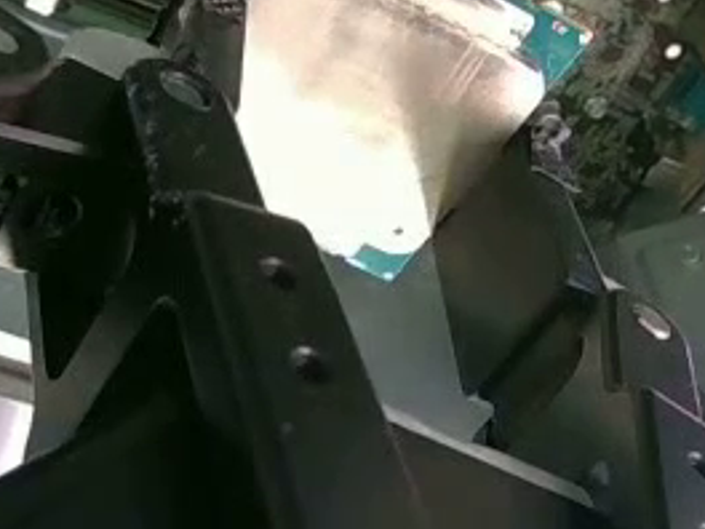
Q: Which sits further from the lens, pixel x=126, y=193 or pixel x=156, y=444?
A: pixel x=126, y=193
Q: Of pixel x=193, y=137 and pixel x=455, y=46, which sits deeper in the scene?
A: pixel x=455, y=46
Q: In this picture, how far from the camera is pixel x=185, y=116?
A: 10.6 centimetres
